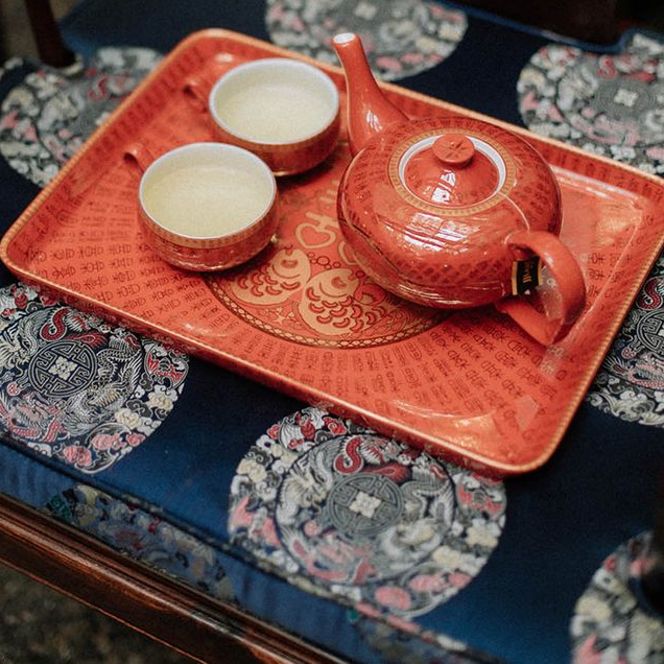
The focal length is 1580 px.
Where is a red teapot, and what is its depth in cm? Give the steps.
Position in the image: (452, 210)
Opposite edges: (333, 45), (571, 323)
Span in the image = sqrt((571 - 333)**2 + (323 - 45)**2) = 366 px
Real span ~ 17.3 cm
Distance from the camera = focal length * real span / span in the image = 1580 * 17.3 / 366 = 74.7 cm
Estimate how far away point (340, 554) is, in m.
0.713
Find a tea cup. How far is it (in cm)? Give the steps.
Position in the image: (275, 112)
Opposite edges: (187, 84), (338, 132)
Span in the image = sqrt((338 - 187)**2 + (132 - 84)**2) = 158 px
Real span ~ 8.6 cm
Distance from the camera = focal length * real span / span in the image = 1580 * 8.6 / 158 = 86.0 cm
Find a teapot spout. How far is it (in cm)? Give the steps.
Position in the image: (362, 94)
Opposite edges: (347, 32), (374, 135)
Span in the image = sqrt((374 - 347)**2 + (135 - 32)**2) = 106 px
Real span ~ 5.4 cm
Distance from the camera = focal length * real span / span in the image = 1580 * 5.4 / 106 = 80.5 cm
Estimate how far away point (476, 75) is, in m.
0.909
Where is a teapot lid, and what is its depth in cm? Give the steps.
Position in the image: (451, 170)
Opposite edges: (394, 166), (506, 173)
Span in the image = sqrt((506 - 394)**2 + (173 - 166)**2) = 112 px
Real span ~ 5.3 cm
Distance from the camera = focal length * real span / span in the image = 1580 * 5.3 / 112 = 74.8 cm
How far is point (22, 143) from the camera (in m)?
0.883
